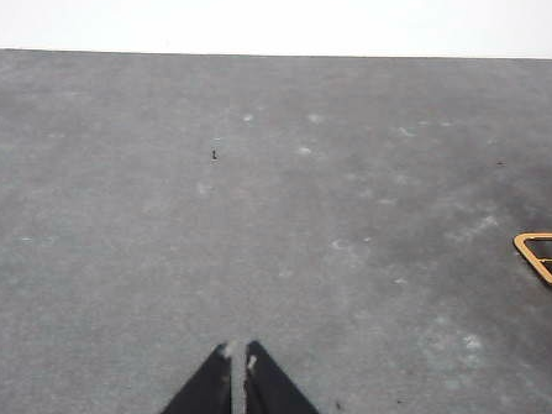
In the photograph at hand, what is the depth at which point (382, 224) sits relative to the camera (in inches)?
15.47

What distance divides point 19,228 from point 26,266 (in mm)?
46

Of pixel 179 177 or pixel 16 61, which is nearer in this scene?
pixel 179 177

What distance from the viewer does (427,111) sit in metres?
0.570

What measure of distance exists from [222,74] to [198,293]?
0.383 meters

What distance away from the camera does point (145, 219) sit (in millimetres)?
386

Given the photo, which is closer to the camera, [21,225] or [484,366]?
[484,366]

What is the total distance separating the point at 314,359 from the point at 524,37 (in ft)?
1.912

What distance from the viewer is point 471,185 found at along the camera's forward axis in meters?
0.445

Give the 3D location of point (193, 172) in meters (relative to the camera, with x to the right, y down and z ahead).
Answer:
(-0.066, -0.028, 0.446)

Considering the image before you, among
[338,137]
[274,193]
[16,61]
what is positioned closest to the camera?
[274,193]

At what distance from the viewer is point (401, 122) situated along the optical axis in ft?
1.791

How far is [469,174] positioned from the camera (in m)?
0.461

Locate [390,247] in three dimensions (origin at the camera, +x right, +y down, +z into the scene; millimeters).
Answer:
(74, 27, 370)

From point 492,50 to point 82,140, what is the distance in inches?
20.01

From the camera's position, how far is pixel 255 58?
700mm

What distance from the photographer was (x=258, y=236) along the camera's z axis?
37.5 cm

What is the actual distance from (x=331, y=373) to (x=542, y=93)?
1.567 ft

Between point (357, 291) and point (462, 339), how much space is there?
0.203 ft

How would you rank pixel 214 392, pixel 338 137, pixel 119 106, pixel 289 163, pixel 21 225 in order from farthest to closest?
pixel 119 106, pixel 338 137, pixel 289 163, pixel 21 225, pixel 214 392

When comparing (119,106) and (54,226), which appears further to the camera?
(119,106)

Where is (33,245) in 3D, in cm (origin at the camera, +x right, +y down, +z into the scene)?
(-15.7, 2.5, 35.5)

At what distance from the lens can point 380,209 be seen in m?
0.411
